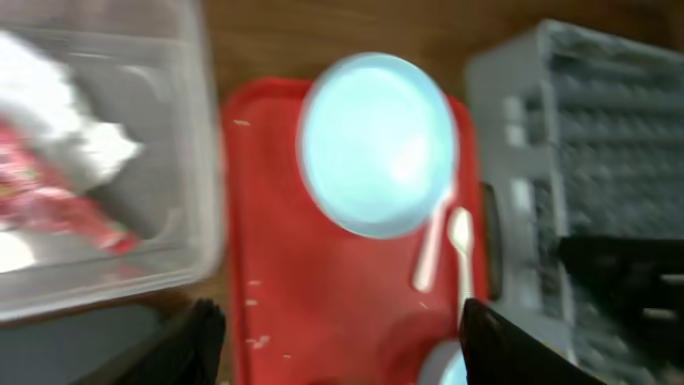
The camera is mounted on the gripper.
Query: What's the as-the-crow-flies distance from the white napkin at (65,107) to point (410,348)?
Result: 0.384 m
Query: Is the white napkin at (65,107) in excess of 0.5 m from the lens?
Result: nope
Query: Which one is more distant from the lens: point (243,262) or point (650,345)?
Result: point (243,262)
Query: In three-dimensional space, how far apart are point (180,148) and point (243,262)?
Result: 0.113 m
